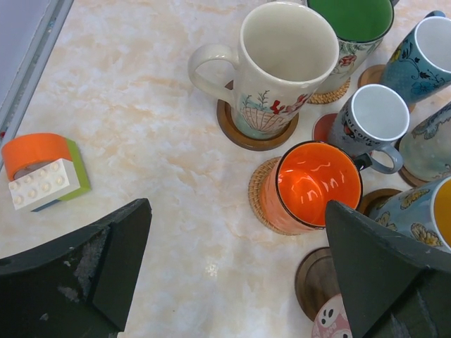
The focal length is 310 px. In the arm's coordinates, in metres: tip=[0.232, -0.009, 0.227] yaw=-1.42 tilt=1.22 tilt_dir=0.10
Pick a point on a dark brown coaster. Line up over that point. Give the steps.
Dark brown coaster: at (316, 282)
Where the gripper would land: (211, 248)
Error right in the picture ≈ 0.121 m
Error up in the picture ≈ -0.036 m
Picture right, in the arm's axes = (cos(yaw), sin(yaw)) = (cos(-1.42), sin(-1.42)) = (0.150, -0.989)
Picture up, in the arm's axes = (-sin(yaw), cos(yaw)) = (0.989, 0.150)
Move = error right × picture right + error up × picture up = 0.121 × (0.150, -0.989) + (-0.036) × (0.989, 0.150) = (-0.017, -0.125) m
Goal = tip + move = (0.232, -0.009) + (-0.017, -0.125) = (0.215, -0.134) m
Length of the move = √((-0.017)² + (-0.125)²) = 0.126 m
Lined up already (within 0.02 m)? 0.126 ≥ 0.02, so no
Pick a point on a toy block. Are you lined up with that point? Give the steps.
Toy block: at (38, 188)
Where the gripper would land: (211, 248)
Error right in the picture ≈ -0.182 m
Error up in the picture ≈ 0.054 m
Picture right, in the arm's axes = (cos(yaw), sin(yaw)) = (cos(-1.42), sin(-1.42)) = (0.150, -0.989)
Picture up, in the arm's axes = (-sin(yaw), cos(yaw)) = (0.989, 0.150)
Move = error right × picture right + error up × picture up = -0.182 × (0.150, -0.989) + 0.054 × (0.989, 0.150) = (0.026, 0.188) m
Goal = tip + move = (0.232, -0.009) + (0.026, 0.188) = (0.258, 0.179) m
Length of the move = √(0.026² + 0.188²) = 0.190 m
Lined up (within 0.02 m)? 0.190 ≥ 0.02, so no
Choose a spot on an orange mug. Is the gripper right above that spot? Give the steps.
Orange mug: at (314, 177)
Where the gripper would land: (211, 248)
Error right in the picture ≈ 0.120 m
Error up in the picture ≈ 0.083 m
Picture right, in the arm's axes = (cos(yaw), sin(yaw)) = (cos(-1.42), sin(-1.42)) = (0.150, -0.989)
Picture up, in the arm's axes = (-sin(yaw), cos(yaw)) = (0.989, 0.150)
Move = error right × picture right + error up × picture up = 0.120 × (0.150, -0.989) + 0.083 × (0.989, 0.150) = (0.100, -0.106) m
Goal = tip + move = (0.232, -0.009) + (0.100, -0.106) = (0.332, -0.115) m
Length of the move = √(0.100² + (-0.106)²) = 0.146 m
Lined up (within 0.02 m)? 0.146 ≥ 0.02, so no
